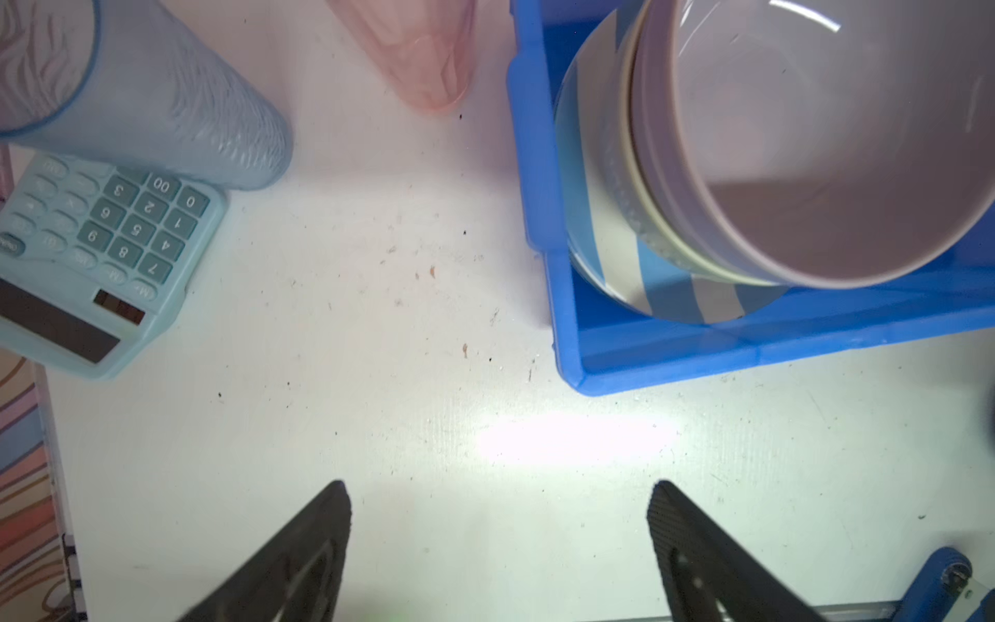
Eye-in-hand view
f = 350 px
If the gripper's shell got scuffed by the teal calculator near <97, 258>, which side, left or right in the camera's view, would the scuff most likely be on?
left
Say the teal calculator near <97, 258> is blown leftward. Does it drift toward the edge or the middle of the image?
the edge
